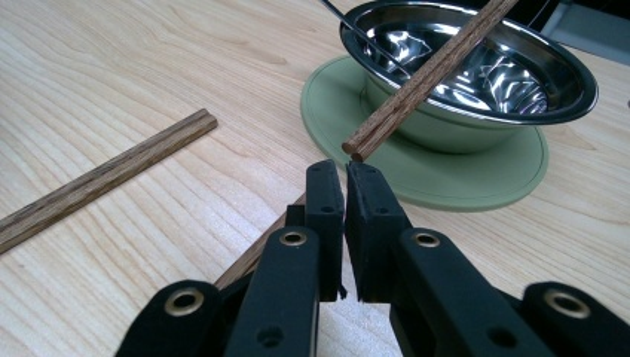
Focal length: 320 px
Q1. Which is more close to camera, point (89, 34) or point (470, 186)?
A1. Point (470, 186).

Q2. Depth reading at point (608, 36) (metres)?
A2. 1.40 m.

Q3. Which sits in front relative to the camera, point (127, 20) or point (106, 168)?
A3. Point (106, 168).

Q4. Checking: how far is point (184, 69) from my camera right now (metres)?
A4. 0.23 m.

Q5. Estimate depth: point (222, 229). Measure in metres.
A5. 0.14 m.

Q6. How far are point (127, 20) and point (608, 36) from each other (metres)?
A6. 1.89 m.

Q7. How far do you reckon point (470, 186) is from point (106, 168) (metres)?
A7. 0.18 m.

Q8. Between point (184, 69) and point (89, 34), what's the distance (metres)?
A8. 0.09 m.

